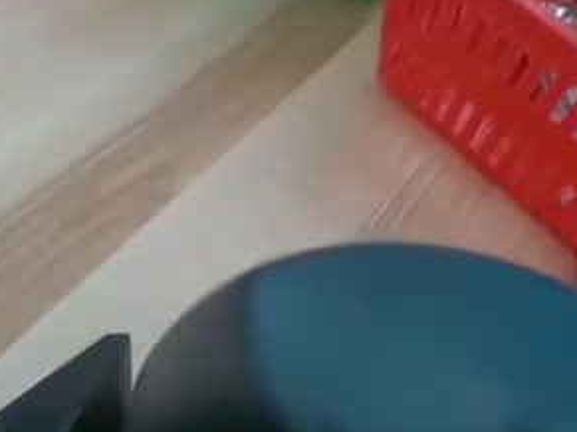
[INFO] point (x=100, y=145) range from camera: 7.2 inches
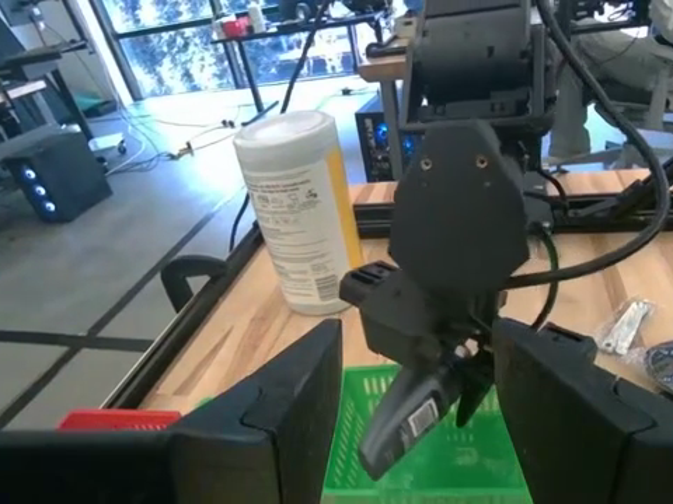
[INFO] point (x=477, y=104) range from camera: 9.4 inches
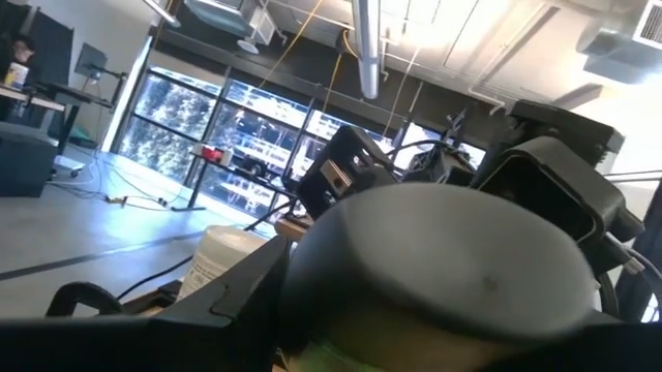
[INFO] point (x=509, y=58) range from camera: 132.9 inches
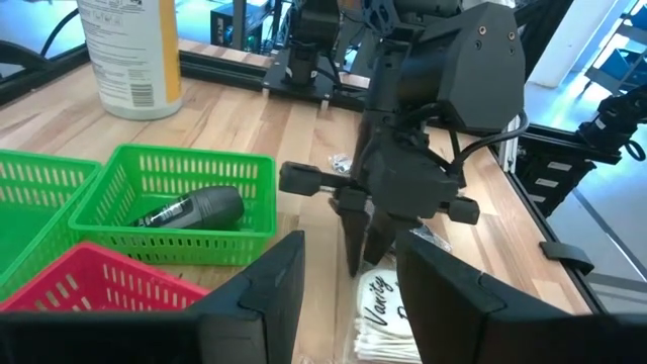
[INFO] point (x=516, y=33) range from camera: 8.0 inches
